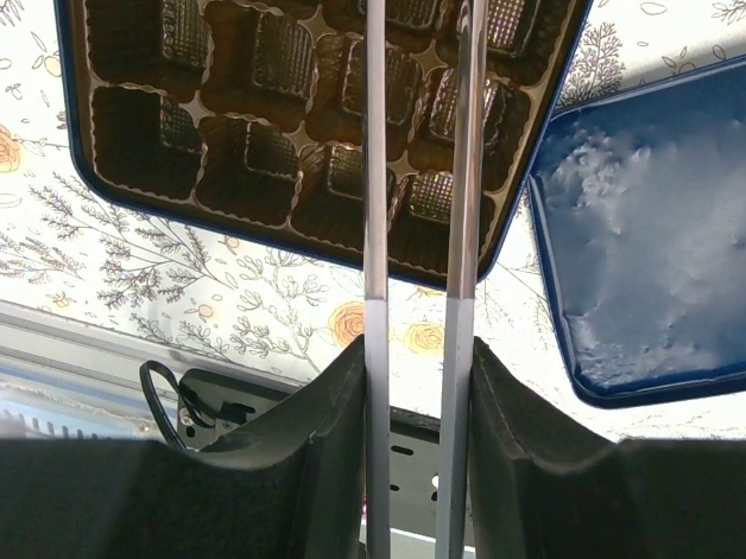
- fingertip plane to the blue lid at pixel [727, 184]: 0.11 m
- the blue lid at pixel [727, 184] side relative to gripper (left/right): right
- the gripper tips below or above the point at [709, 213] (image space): below
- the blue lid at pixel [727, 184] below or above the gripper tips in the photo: above
